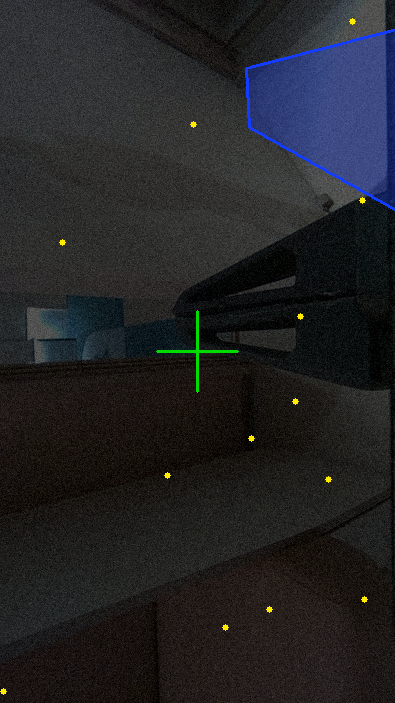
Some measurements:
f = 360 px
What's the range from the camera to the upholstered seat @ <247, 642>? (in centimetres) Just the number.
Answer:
65.7
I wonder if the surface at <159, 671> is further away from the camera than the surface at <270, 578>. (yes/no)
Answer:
yes
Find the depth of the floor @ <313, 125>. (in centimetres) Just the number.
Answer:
98.5
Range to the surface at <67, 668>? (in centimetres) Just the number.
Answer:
80.6
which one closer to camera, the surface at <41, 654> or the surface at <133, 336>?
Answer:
surface at <41, 654>
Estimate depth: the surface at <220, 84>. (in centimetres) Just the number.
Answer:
107.3
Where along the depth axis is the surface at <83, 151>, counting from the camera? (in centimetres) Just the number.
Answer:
54.3
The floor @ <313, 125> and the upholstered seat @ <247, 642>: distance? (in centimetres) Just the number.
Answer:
123.1
